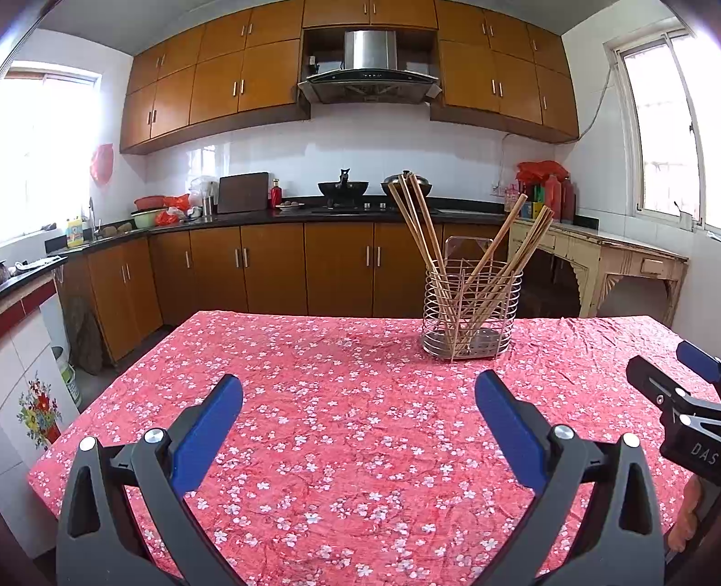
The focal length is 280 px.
### depth of point column 251, row 107
[metres] Digits only.
1.36

### depth of point column 299, row 256
[metres] Digits only.
1.47

### depth of point column 253, row 189
[metres] Digits only.
1.81

### depth of point column 429, row 180
[metres] Digits only.
1.84

### depth of point column 158, row 188
[metres] Digits only.
1.86

### depth of point column 529, row 252
[metres] Digits only.
0.35

